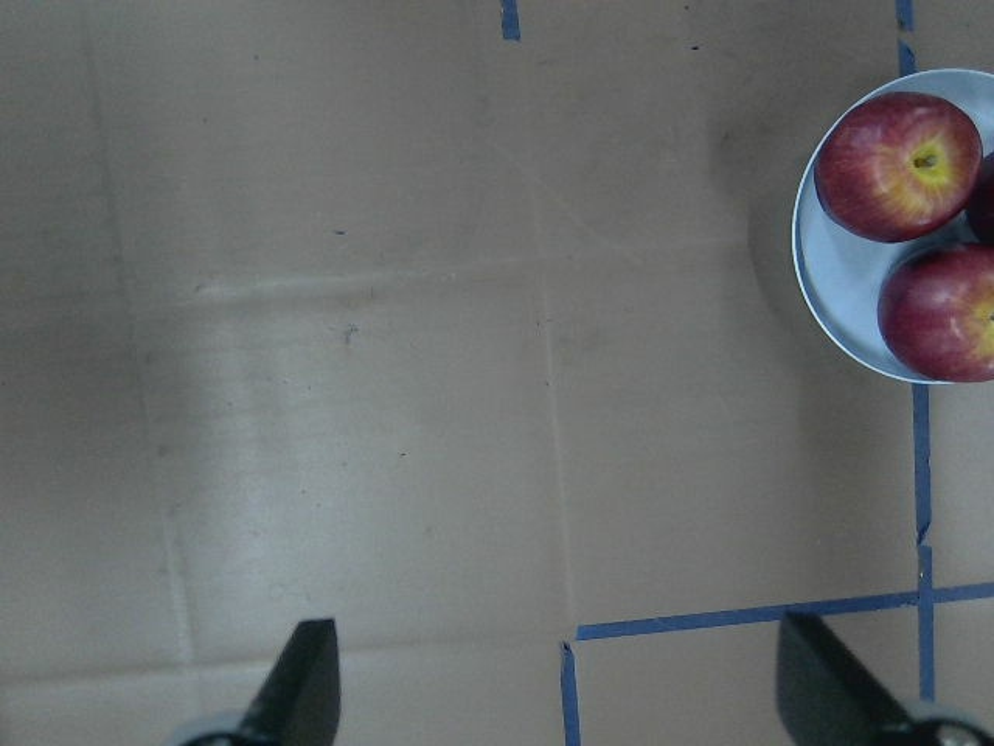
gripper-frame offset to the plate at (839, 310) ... right 19.5 centimeters, up 7.1 centimeters and forward 28.6 centimeters
